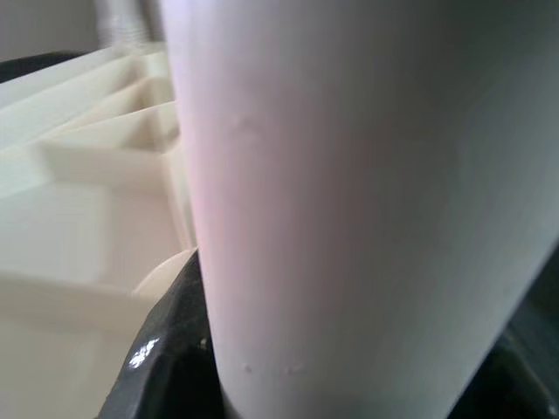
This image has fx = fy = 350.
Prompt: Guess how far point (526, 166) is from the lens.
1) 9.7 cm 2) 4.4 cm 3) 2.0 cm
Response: 2) 4.4 cm

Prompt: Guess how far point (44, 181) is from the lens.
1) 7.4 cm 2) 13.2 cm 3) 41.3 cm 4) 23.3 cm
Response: 4) 23.3 cm

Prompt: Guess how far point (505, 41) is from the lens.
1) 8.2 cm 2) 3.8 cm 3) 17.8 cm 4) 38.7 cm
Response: 2) 3.8 cm

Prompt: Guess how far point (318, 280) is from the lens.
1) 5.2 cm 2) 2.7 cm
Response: 1) 5.2 cm

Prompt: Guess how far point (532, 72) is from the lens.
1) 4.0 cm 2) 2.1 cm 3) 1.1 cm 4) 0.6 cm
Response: 1) 4.0 cm

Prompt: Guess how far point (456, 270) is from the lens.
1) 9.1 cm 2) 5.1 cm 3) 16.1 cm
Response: 2) 5.1 cm

